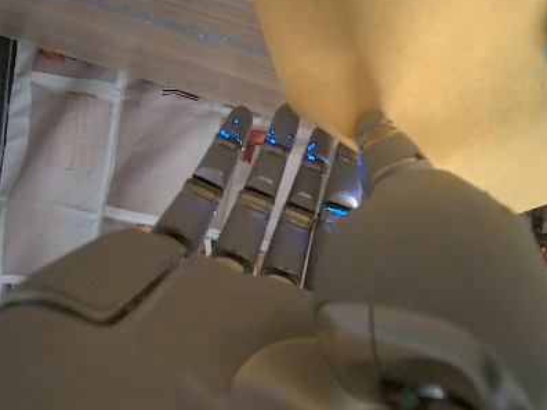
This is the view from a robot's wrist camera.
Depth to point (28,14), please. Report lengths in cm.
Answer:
37 cm
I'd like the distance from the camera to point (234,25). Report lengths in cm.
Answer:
24 cm
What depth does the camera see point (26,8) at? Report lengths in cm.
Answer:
35 cm
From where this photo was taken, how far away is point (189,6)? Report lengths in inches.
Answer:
9 in
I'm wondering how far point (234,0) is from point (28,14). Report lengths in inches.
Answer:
12 in
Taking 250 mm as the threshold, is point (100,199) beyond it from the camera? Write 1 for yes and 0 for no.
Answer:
1
